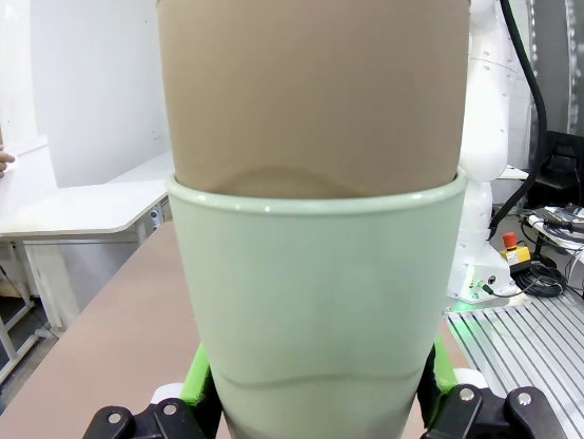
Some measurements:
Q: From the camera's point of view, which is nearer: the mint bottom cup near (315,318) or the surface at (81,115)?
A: mint bottom cup near (315,318)
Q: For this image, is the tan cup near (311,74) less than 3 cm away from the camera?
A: No
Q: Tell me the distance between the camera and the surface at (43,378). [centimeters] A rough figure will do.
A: 42
